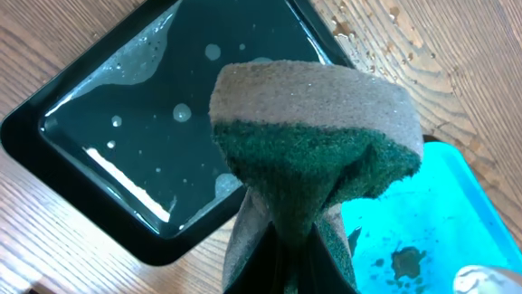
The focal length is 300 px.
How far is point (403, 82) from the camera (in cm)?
31.3
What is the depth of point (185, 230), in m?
0.310
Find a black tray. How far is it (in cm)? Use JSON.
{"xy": [97, 135], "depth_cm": 27.3}
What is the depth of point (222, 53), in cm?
27.1
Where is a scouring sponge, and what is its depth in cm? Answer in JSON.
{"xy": [318, 136], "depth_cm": 6.7}
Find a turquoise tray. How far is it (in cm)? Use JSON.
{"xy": [429, 230], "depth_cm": 36.3}
